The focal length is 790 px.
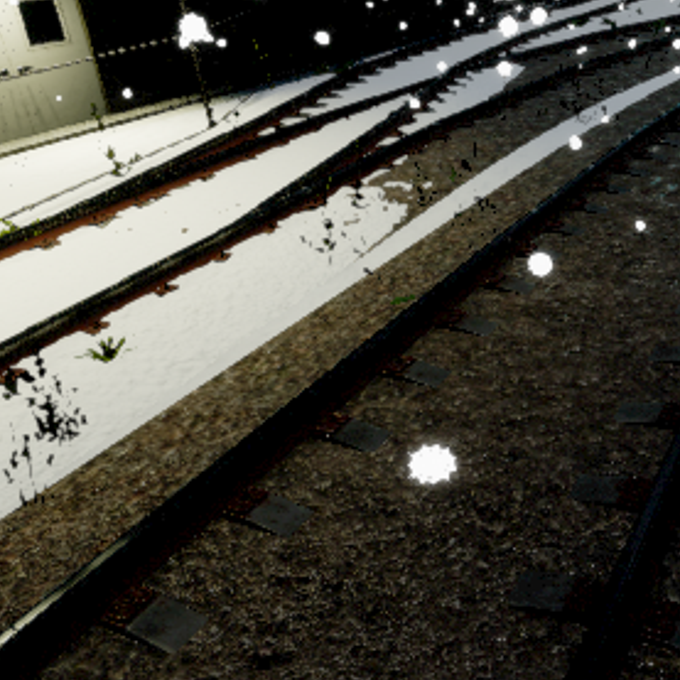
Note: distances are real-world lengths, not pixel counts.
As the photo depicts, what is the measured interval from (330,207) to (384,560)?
212 inches

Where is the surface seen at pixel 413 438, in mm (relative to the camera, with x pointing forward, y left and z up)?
(4418, -439, -546)

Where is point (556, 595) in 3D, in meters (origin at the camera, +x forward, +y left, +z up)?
(3.13, -0.90, -1.05)

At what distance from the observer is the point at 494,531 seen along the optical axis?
361 cm

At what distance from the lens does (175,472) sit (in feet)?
15.0

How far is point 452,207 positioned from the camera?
847 cm

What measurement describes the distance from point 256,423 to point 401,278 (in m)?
2.29

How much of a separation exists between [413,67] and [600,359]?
12.7m

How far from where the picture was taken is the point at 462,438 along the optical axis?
4.33m

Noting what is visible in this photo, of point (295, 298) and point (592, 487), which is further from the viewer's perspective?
point (295, 298)

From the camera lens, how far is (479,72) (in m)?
14.8

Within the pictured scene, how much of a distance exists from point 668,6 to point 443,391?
25644 mm

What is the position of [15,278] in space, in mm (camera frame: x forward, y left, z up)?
(7744, 2719, 549)

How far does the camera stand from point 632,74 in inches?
545

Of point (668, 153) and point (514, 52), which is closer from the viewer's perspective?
point (668, 153)

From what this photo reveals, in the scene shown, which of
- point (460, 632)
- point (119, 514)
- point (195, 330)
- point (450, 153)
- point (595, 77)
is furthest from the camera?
point (595, 77)

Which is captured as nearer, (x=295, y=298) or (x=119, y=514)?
(x=119, y=514)

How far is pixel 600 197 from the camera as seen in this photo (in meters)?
7.61

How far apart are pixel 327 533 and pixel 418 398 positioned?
1.21m

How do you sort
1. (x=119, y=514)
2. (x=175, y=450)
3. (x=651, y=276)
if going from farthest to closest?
(x=651, y=276) > (x=175, y=450) > (x=119, y=514)

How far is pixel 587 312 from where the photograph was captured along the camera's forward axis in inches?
213

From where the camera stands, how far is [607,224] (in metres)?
6.92

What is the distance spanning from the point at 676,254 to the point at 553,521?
347cm
